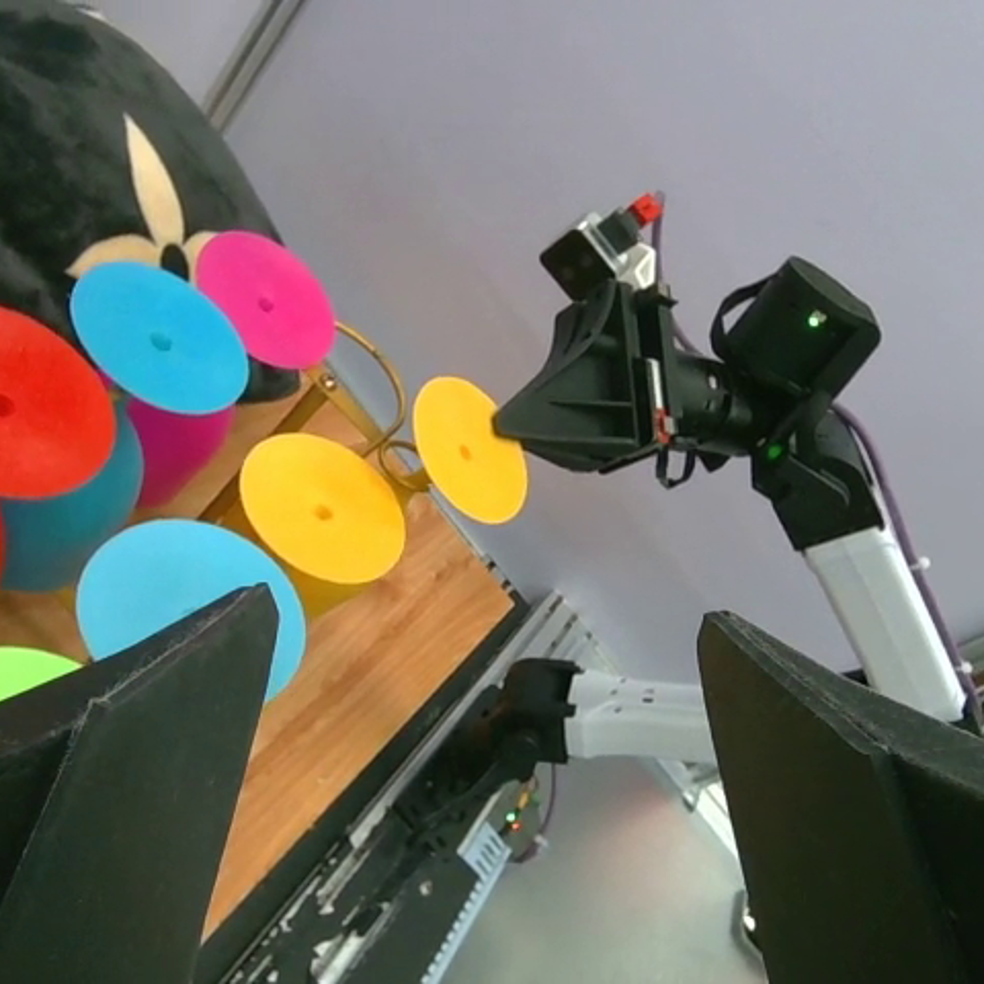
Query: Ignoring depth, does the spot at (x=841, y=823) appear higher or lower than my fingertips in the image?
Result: The spot at (x=841, y=823) is lower in the image.
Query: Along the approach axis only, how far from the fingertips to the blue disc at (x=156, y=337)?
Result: Estimated 179 millimetres.
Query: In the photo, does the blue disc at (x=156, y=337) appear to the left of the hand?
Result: yes
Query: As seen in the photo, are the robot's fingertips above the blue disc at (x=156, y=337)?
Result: No.
